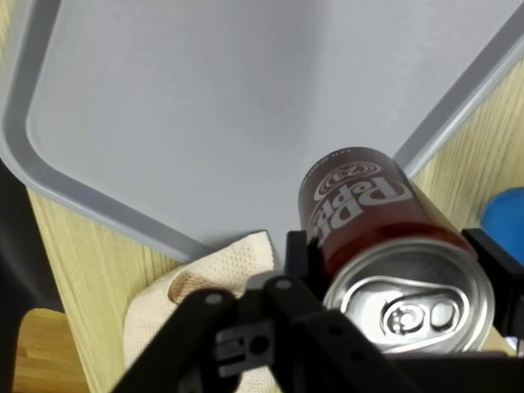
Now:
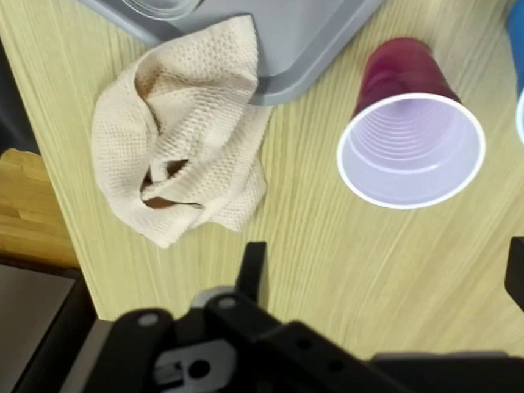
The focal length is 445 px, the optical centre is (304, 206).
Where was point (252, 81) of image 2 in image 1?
hidden
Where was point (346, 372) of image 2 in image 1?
on the gripper
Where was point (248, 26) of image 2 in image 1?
[264, 239]
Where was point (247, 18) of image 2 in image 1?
[263, 233]
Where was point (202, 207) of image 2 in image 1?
hidden
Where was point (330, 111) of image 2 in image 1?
hidden
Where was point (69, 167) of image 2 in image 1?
[99, 353]
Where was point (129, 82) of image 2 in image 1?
[163, 292]
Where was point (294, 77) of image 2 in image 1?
hidden
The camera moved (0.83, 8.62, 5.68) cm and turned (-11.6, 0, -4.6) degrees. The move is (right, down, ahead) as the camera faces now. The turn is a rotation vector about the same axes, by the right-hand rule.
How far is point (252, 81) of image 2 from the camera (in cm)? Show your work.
Match in image 1: hidden, so can't triangulate
Estimated depth ≈ 36.5 cm
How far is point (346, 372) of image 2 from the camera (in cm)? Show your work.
Match in image 1: it moves with the camera, so can't triangulate
Estimated depth ≈ 8.1 cm
